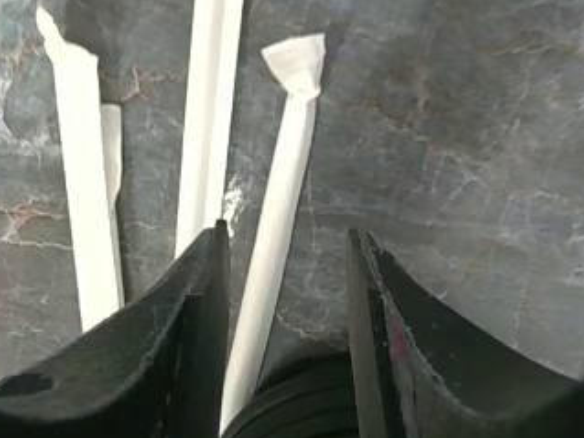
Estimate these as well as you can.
> How much distance separates the camera from the spot at pixel column 400, row 229?
a: 21cm
b: 45cm
a
> Checking: how far is the spot at pixel column 568, row 103 from my camera right now?
a: 10cm
b: 19cm
b
> Say how far the spot at pixel column 400, row 229 is from the spot at pixel column 568, row 103.
a: 3cm
b: 6cm
b
> What's the range from the camera to the spot at pixel column 506, row 57?
a: 18cm
b: 36cm
a
> How far back from the lens is the spot at pixel column 257, row 79?
a: 19cm
b: 13cm
a
> How far away from the viewer does the spot at pixel column 464, row 369 sit?
a: 8cm
b: 5cm
a
> How far would I have to move to get from the spot at pixel column 506, row 158 to the spot at pixel column 464, row 369 in a straight line?
a: 13cm
b: 20cm
c: 32cm
a
> camera to the spot at pixel column 506, row 158 distance pls
a: 20cm
b: 32cm
a
